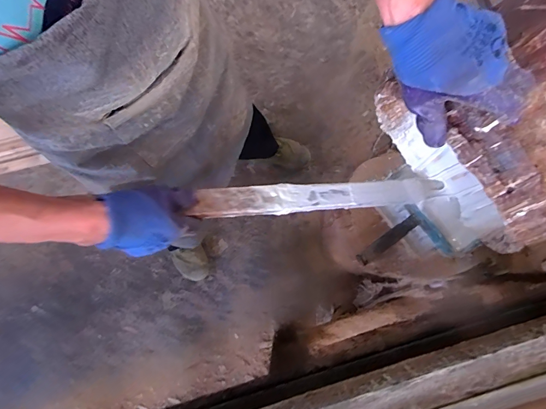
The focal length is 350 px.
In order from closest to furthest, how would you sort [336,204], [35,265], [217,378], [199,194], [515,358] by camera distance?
1. [515,358]
2. [199,194]
3. [336,204]
4. [217,378]
5. [35,265]

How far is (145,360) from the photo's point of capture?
119.5 centimetres

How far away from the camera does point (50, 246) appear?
1287mm

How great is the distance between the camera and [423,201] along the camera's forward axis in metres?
0.614

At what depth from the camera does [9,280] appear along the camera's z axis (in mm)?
1270

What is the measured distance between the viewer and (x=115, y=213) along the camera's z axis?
38.9cm

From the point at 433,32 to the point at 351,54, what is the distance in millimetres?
1247

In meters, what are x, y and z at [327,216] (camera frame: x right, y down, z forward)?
(0.171, 0.037, 1.082)

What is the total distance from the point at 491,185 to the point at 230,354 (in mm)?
1043

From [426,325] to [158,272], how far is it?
971mm

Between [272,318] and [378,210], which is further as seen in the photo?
[272,318]

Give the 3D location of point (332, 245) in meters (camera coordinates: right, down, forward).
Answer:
(0.192, 0.134, 1.126)

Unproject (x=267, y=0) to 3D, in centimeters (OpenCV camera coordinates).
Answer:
(-2.4, -87.0, 147.8)

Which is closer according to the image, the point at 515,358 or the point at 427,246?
the point at 515,358

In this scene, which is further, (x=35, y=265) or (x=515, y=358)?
(x=35, y=265)

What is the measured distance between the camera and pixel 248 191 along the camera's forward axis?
51.1 cm

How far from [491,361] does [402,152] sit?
0.384 meters

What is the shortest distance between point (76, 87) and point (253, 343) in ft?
3.467

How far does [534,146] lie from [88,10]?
421mm

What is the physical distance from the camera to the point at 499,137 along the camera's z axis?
1.148 ft

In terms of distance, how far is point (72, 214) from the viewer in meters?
0.369

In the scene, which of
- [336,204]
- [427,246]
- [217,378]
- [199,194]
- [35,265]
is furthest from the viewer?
[35,265]

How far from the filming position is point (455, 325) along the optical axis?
0.497 metres
